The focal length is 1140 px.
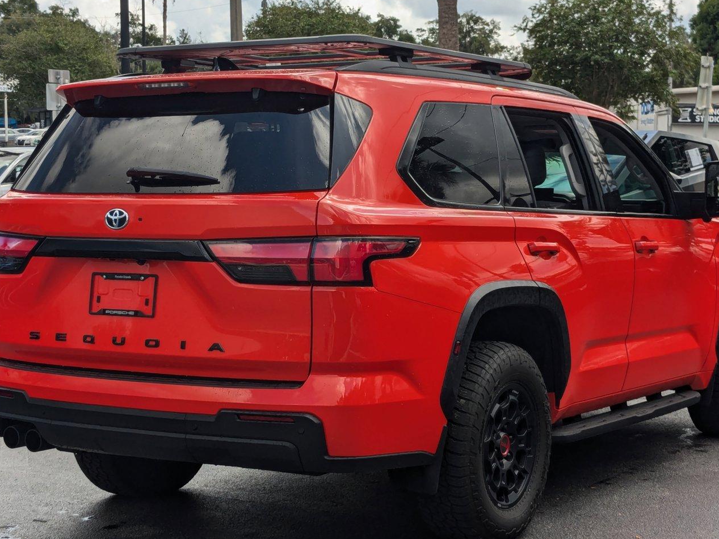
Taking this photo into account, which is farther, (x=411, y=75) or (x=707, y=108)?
(x=707, y=108)

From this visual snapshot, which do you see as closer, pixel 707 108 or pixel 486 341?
pixel 486 341

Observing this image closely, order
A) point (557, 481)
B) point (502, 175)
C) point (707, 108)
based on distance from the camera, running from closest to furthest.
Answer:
point (502, 175) < point (557, 481) < point (707, 108)

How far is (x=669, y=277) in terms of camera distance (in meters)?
5.62

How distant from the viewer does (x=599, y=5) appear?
85.0ft

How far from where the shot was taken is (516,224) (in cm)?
452

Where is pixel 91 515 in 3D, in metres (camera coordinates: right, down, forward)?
(-1.17, 1.07, 4.98)

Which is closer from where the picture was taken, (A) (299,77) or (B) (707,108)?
(A) (299,77)

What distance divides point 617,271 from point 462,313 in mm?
1316

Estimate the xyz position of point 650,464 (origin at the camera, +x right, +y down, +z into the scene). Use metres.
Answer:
(1.50, 1.00, 5.85)

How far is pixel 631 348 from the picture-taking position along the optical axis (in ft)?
17.6

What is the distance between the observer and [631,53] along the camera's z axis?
25592 millimetres

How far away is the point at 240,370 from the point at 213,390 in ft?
0.37

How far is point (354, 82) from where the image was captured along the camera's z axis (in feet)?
13.3

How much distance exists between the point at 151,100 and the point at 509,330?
172 centimetres

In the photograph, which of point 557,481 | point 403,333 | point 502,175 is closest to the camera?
point 403,333

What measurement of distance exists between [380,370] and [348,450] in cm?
29

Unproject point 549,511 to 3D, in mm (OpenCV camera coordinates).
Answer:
(832, 1062, 5006)

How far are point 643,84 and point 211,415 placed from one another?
2373 cm

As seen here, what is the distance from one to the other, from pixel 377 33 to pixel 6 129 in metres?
24.7

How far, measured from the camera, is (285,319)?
3787mm

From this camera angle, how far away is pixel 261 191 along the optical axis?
3866 mm

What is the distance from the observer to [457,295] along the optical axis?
4.10 meters
